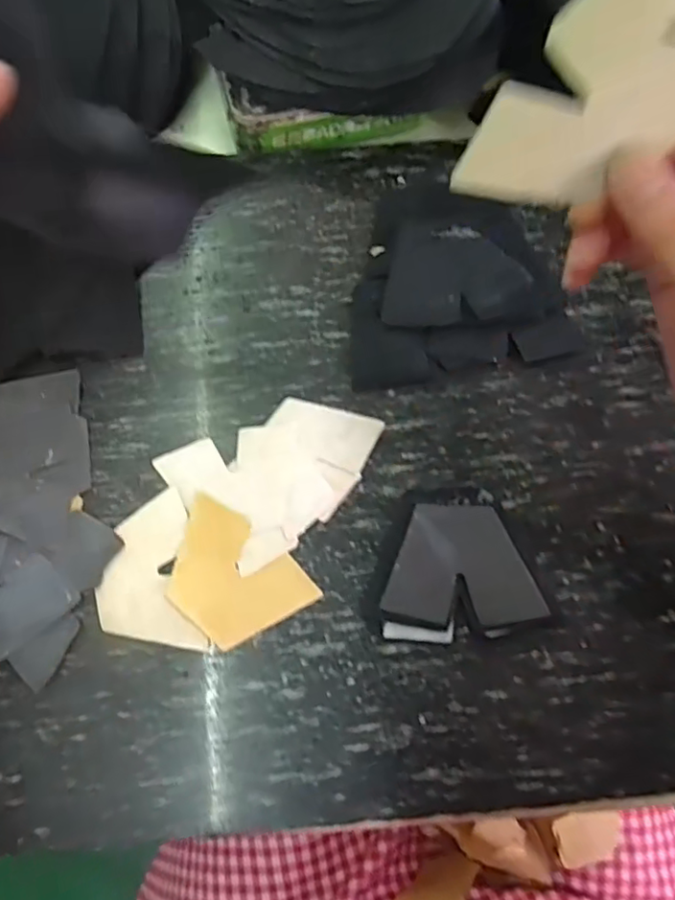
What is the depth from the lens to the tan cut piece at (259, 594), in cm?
31.2
